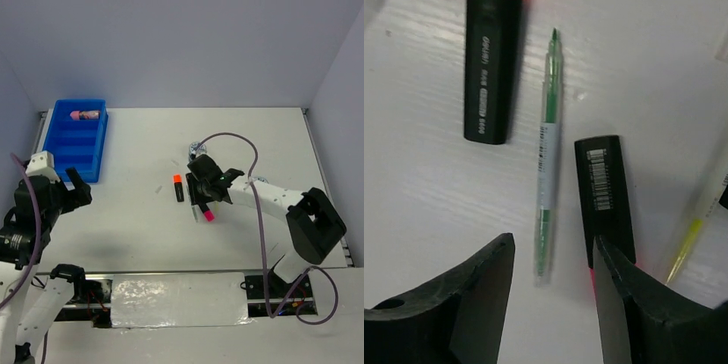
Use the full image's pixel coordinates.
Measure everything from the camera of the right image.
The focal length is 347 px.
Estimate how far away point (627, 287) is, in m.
0.089
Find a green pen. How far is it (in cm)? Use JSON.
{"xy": [549, 158], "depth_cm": 19.1}
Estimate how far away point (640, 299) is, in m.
0.080
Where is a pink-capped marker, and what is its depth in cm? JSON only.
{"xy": [603, 188], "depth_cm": 18.2}
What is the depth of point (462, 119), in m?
0.193
